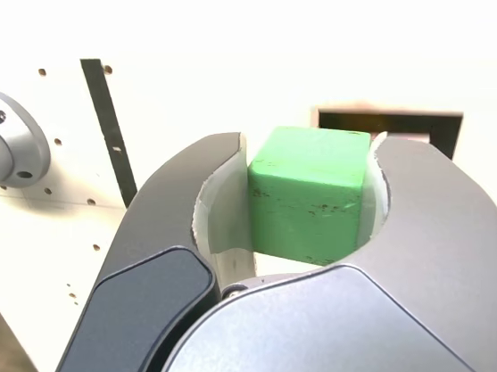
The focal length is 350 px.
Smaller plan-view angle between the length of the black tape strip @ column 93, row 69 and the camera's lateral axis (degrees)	85°
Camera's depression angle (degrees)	54°
